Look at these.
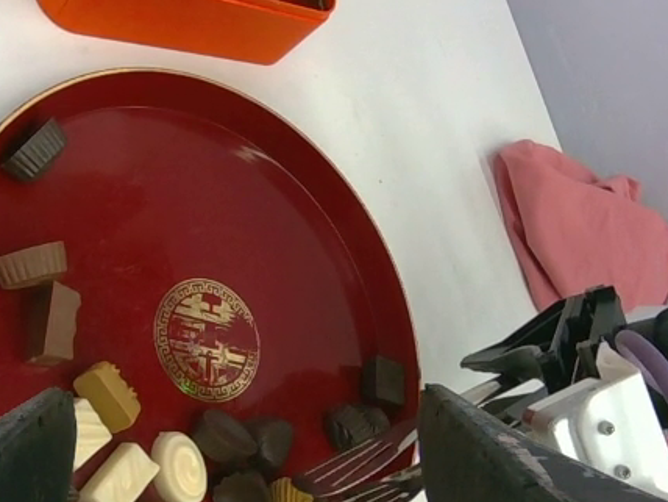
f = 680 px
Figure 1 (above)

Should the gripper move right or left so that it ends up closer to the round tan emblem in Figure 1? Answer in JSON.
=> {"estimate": "left"}
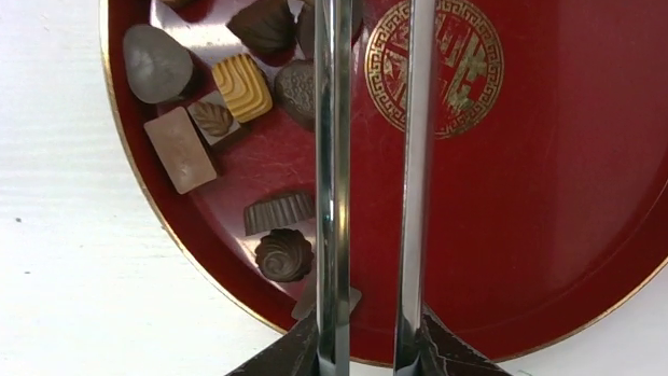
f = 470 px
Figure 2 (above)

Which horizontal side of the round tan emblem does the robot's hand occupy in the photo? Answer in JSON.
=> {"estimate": "left"}
